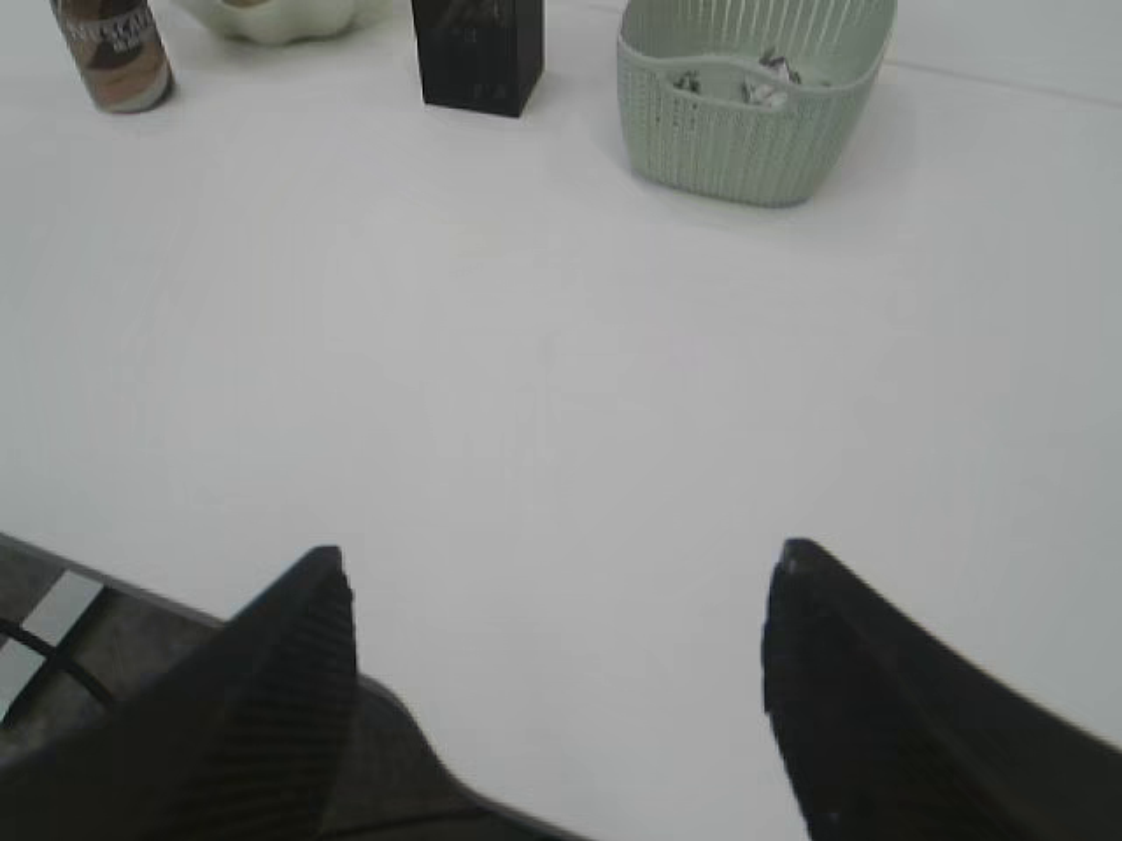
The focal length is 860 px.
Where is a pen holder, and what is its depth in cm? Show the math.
Pixel: (479, 53)
Opposite edges: (418, 59), (544, 59)
Span in the image = 544 - 418 = 126 px
True span: about 9.2 cm
Depth = focal length * true span / span in the image = 860 * 9.2 / 126 = 62.8 cm
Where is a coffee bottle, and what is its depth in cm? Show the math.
Pixel: (111, 53)
Opposite edges: (76, 64), (158, 33)
Span in the image = sqrt((158 - 76)^2 + (64 - 33)^2) = 88 px
True span: about 5.6 cm
Depth = focal length * true span / span in the image = 860 * 5.6 / 88 = 54.7 cm
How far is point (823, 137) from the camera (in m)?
0.492
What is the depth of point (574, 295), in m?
0.490
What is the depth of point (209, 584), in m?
0.372
